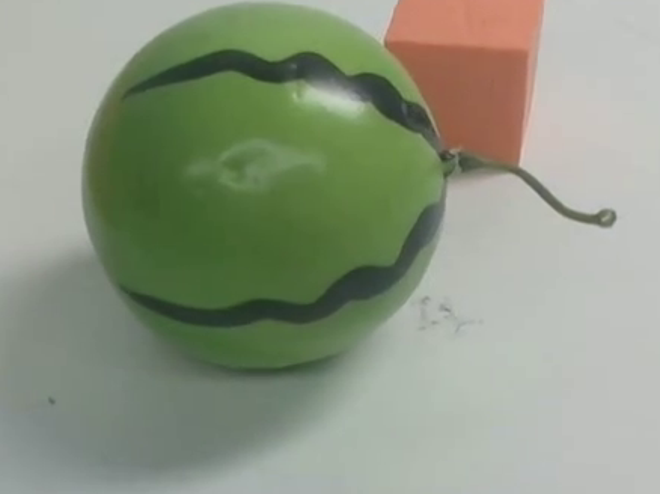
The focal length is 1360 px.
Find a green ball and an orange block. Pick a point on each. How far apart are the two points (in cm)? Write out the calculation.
Green ball: at (268, 164), depth ~ 24.8 cm
Orange block: at (463, 32), depth ~ 31.7 cm
Difference in the image plane ~ 6.3 cm
Depth difference = 31.7 - 24.8 = 6.9 cm
Straight-line distance = sqrt(difference in the image plane**2 + depth difference**2) = sqrt(6.3**2 + 6.9**2) = 9.3 cm
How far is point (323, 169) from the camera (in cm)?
24.8
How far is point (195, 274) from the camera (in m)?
0.26
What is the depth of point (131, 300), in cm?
27.3
